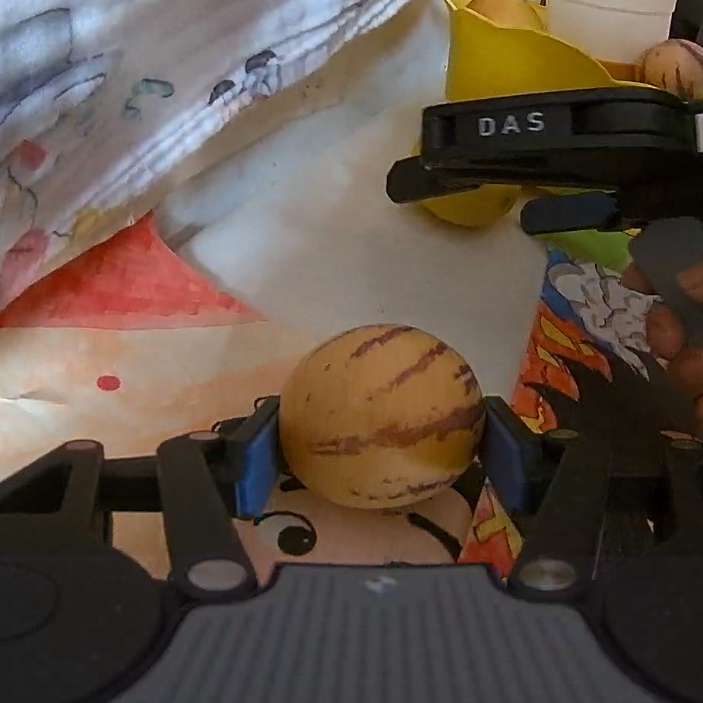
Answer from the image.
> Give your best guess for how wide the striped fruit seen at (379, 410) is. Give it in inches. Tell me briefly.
The striped fruit seen at (379, 410) measures 1.8 inches across.
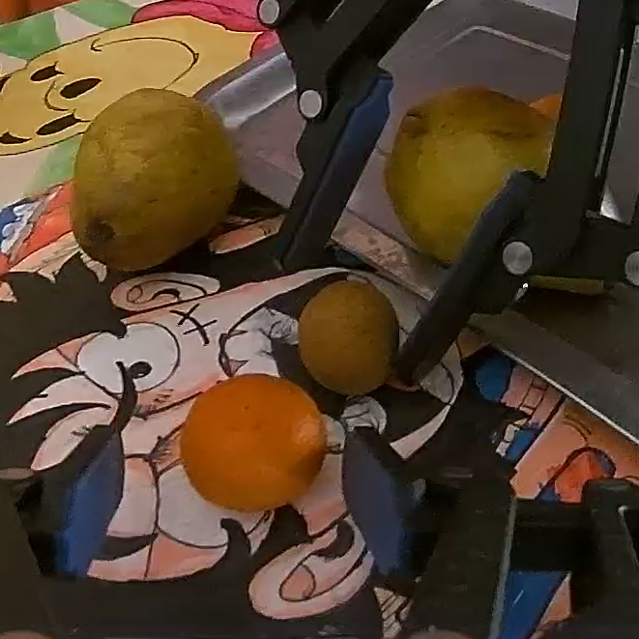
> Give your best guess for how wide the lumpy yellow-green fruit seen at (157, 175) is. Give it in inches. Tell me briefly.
The lumpy yellow-green fruit seen at (157, 175) measures 2.3 inches across.
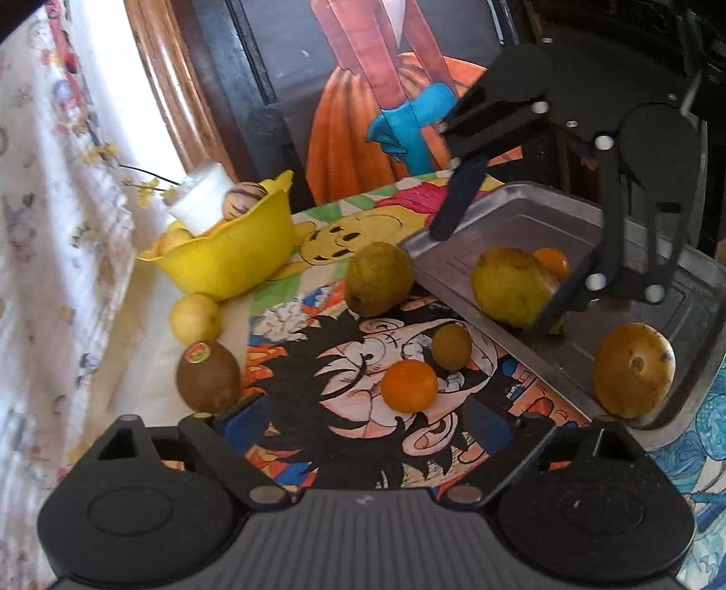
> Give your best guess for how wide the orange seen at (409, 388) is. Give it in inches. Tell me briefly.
The orange seen at (409, 388) measures 1.3 inches across.
